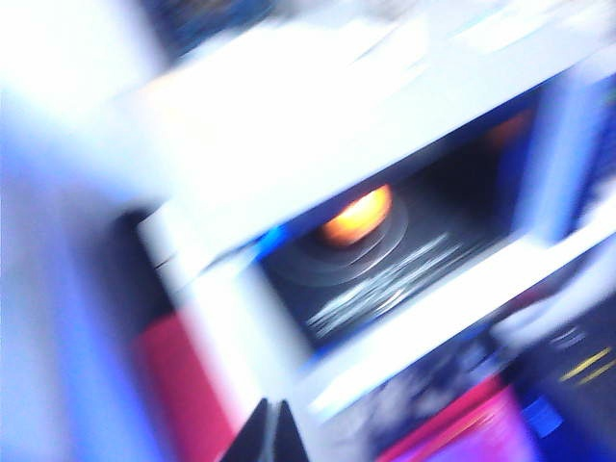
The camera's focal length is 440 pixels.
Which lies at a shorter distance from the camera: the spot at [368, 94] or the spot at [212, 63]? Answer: The spot at [368, 94]
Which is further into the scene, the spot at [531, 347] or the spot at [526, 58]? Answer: The spot at [531, 347]
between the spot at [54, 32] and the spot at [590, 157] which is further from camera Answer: The spot at [54, 32]
